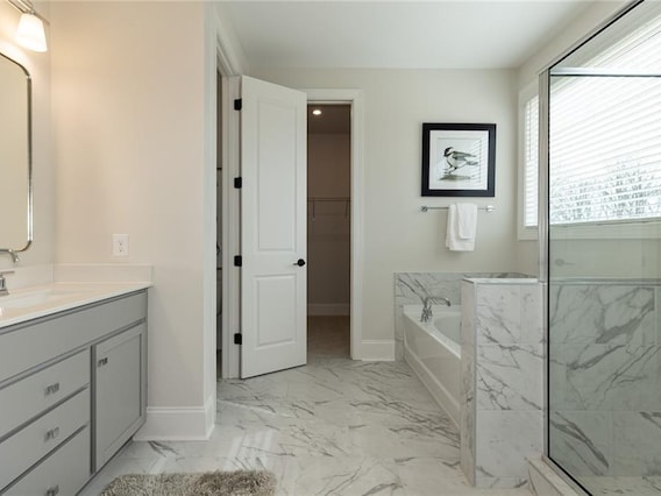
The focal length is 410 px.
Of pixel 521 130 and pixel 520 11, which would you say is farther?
pixel 521 130

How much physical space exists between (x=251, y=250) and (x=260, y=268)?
0.15m

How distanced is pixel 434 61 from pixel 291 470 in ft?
10.3

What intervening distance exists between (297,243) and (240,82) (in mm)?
1303

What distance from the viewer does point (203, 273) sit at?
208 cm

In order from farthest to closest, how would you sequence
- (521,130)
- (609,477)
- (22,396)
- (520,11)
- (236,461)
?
(521,130)
(520,11)
(236,461)
(609,477)
(22,396)

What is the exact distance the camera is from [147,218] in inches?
81.4

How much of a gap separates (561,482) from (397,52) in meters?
2.95

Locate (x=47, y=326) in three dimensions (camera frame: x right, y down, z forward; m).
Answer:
(-0.93, 0.26, 1.29)

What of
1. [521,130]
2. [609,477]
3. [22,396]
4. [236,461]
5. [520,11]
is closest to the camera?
[22,396]

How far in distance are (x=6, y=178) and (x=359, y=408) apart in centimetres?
220

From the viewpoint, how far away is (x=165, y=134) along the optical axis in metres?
2.06

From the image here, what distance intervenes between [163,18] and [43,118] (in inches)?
31.1

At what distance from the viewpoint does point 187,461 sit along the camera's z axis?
187 cm

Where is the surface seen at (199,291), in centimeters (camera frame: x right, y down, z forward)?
(-68, 23, 208)

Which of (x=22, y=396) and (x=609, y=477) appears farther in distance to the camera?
(x=609, y=477)

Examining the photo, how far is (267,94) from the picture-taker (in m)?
3.11

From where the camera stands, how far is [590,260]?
5.14ft

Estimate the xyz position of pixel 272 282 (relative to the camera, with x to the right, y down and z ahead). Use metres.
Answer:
(-0.45, 0.27, 3.15)

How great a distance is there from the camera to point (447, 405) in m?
2.41

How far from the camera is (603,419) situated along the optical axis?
151 cm

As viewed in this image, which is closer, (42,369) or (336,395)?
(42,369)

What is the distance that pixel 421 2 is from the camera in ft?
8.35
